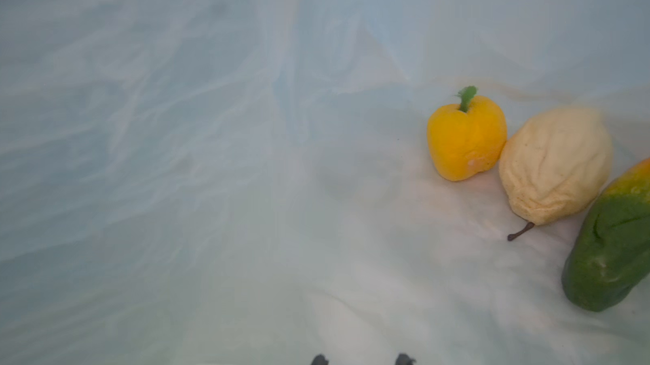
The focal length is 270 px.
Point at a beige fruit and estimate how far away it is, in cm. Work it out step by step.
Position in the image: (557, 154)
Endpoints: (538, 114), (576, 212)
Size in the image = sqrt((576 - 538)^2 + (212 - 114)^2) = 105 px
Physical size: about 7.3 cm
Depth = focal length * physical size / size in the image = 270 * 7.3 / 105 = 18.8 cm
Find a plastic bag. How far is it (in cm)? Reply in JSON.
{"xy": [242, 212], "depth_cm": 27.8}
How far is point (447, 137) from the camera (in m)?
0.221
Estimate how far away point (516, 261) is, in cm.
20.4
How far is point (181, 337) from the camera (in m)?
0.208
